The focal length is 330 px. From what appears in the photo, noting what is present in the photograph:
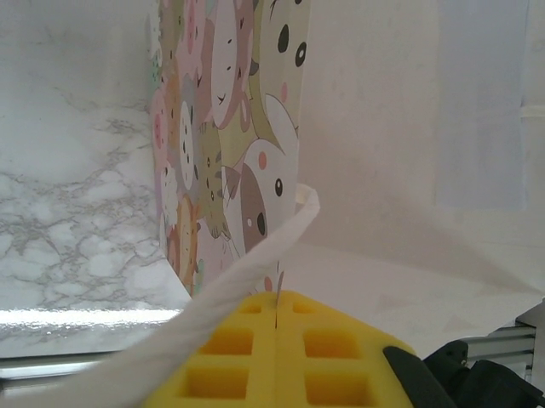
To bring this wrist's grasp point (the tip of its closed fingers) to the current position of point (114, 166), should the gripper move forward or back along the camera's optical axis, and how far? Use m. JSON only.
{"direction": "forward", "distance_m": 0.216}

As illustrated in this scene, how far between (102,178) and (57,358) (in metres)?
0.167

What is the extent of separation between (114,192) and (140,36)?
152 mm

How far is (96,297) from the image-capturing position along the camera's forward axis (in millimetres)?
309

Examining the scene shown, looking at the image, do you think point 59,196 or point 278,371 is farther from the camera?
point 59,196

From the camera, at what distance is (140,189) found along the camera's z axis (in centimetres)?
32.2

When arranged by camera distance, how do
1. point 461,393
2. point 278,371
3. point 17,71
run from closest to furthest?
point 278,371 → point 17,71 → point 461,393

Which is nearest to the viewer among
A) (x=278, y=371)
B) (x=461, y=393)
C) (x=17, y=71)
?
(x=278, y=371)

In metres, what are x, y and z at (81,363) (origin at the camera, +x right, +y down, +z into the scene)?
(-0.176, 0.149, 0.305)

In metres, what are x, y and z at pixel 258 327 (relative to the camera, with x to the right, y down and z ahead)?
(-0.003, 0.026, 0.069)

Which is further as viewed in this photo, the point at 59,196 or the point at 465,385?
the point at 465,385

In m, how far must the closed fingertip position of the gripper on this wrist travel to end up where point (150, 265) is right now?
0.265

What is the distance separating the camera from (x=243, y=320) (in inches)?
2.82

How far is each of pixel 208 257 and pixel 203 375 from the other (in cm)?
12.0

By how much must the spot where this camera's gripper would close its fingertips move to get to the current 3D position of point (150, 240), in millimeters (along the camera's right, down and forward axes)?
(-120, 8, 233)

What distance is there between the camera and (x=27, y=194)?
0.926 ft

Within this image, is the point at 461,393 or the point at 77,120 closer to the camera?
the point at 77,120

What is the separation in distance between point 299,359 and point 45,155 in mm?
312

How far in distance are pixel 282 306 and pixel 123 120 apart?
0.960 feet

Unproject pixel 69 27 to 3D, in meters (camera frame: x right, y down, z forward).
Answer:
(-0.178, -0.155, 0.290)

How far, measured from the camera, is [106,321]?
1.029 feet

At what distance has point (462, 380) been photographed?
415 millimetres

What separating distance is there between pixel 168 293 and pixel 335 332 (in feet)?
0.983

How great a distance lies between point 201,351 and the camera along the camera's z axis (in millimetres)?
70

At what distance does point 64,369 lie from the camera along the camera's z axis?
11.80 inches

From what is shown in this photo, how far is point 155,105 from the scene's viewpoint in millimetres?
286

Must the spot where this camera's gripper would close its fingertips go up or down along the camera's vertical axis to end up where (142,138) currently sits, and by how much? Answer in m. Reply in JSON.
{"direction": "up", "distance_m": 0.093}
